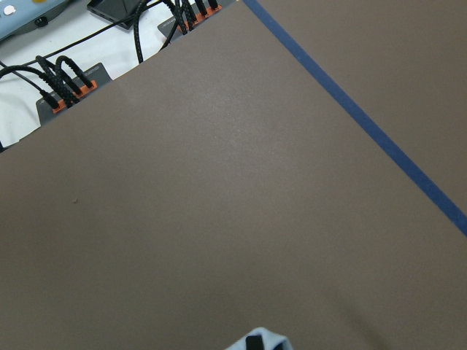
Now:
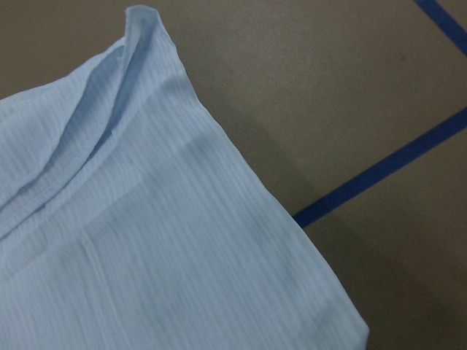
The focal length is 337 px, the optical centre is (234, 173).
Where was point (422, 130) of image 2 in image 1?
out of view
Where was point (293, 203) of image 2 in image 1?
out of view
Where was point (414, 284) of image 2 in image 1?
out of view
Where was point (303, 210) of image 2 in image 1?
out of view
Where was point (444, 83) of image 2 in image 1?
out of view
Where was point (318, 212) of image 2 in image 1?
out of view
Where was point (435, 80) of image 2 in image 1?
out of view
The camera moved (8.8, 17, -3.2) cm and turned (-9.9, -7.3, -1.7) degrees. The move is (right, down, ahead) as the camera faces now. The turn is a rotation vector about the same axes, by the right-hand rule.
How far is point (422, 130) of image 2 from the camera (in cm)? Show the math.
Match in image 1: out of view, so can't triangulate
Estimated depth: about 20.4 cm
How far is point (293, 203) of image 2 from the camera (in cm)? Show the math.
Match in image 1: out of view, so can't triangulate
Estimated depth: about 21.4 cm
